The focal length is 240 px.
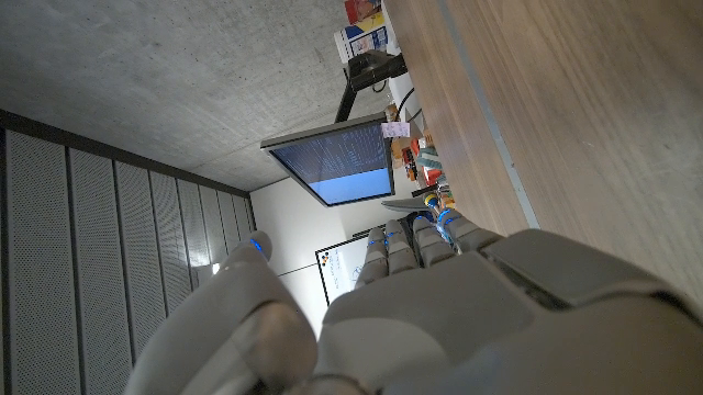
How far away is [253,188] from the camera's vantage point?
2606 millimetres

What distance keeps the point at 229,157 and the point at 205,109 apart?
1.882ft

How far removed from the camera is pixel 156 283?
1.469 meters

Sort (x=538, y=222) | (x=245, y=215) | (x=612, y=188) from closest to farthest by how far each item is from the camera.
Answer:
(x=612, y=188)
(x=538, y=222)
(x=245, y=215)

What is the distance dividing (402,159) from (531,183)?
1469 millimetres

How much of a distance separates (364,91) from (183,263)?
5.469 ft

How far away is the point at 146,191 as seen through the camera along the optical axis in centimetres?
158.3

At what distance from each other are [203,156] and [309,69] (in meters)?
1.046

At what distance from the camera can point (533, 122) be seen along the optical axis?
0.674 ft

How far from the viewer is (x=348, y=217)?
2.484 meters

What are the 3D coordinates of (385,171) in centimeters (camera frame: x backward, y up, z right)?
(-92.1, 13.2, 12.2)

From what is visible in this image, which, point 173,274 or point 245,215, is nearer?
point 173,274

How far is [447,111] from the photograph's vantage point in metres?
0.399

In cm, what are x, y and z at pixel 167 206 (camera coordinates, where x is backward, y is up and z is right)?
(-169.4, 1.9, -128.9)

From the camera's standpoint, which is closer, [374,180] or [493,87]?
[493,87]

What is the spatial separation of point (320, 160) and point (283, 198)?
6.325 feet

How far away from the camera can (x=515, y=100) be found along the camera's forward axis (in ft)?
0.720

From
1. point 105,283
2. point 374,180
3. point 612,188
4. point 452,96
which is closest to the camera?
point 612,188

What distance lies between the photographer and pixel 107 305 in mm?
1210

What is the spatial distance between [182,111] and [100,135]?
468 millimetres

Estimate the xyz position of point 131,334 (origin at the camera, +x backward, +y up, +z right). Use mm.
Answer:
(-1270, -597, -1155)

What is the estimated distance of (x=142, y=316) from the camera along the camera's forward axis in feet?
4.402

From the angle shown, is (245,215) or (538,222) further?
(245,215)
